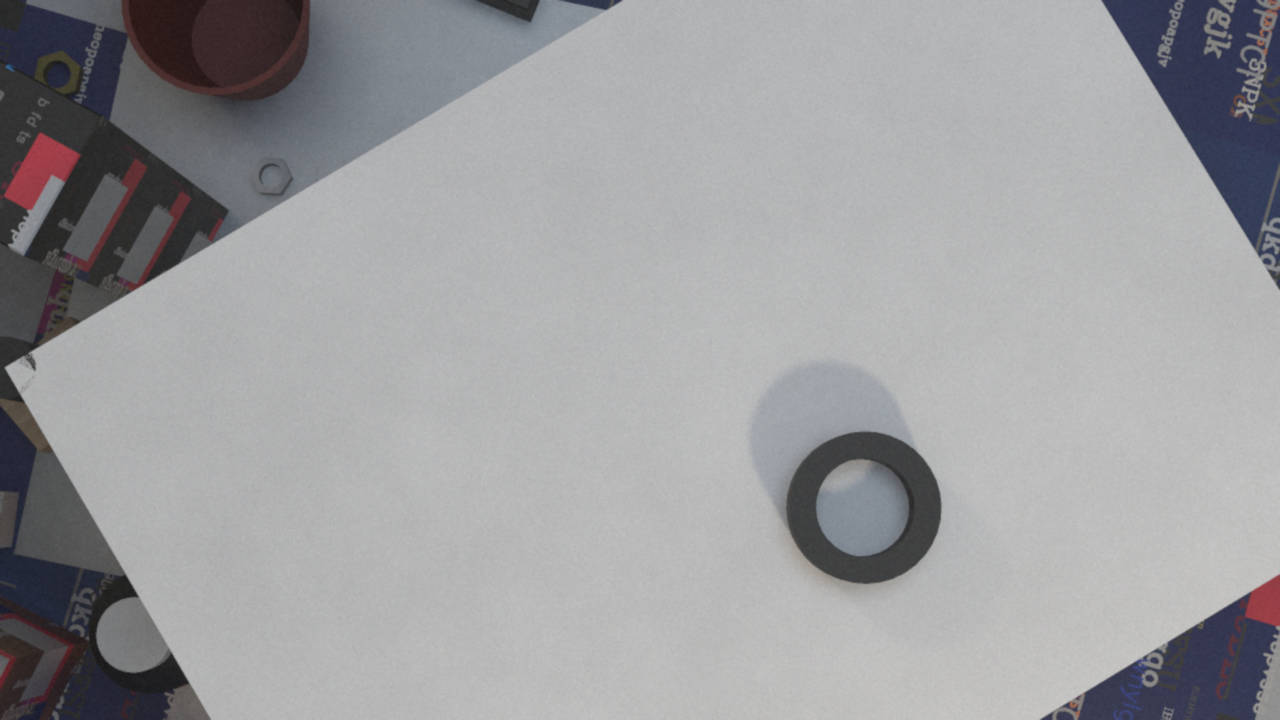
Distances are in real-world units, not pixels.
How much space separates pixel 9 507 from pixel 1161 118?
565 millimetres

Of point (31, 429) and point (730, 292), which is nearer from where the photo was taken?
point (730, 292)

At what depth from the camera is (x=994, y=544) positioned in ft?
2.953

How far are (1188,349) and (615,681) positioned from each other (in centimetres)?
22.0

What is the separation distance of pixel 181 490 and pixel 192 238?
305mm

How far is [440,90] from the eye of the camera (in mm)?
1235

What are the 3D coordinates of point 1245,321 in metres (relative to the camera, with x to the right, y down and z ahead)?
(0.201, -0.013, 0.904)

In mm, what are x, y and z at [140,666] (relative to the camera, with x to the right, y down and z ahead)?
(-201, 123, 1092)

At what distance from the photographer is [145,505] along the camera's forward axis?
2.956ft

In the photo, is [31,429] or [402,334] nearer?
[402,334]

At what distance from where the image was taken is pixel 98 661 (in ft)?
3.704

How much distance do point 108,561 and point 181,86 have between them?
22.6 cm

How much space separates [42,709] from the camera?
3.900 ft

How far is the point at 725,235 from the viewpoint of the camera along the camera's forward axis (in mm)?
906

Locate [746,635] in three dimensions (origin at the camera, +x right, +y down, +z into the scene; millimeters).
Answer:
(35, 91, 898)

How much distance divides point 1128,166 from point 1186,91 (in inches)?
13.52

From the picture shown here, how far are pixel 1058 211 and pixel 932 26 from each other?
7.5 cm

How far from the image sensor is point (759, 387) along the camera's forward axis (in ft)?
2.963

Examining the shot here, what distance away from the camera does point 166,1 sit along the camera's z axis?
119.1 cm

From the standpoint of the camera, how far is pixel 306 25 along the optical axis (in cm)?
114.2
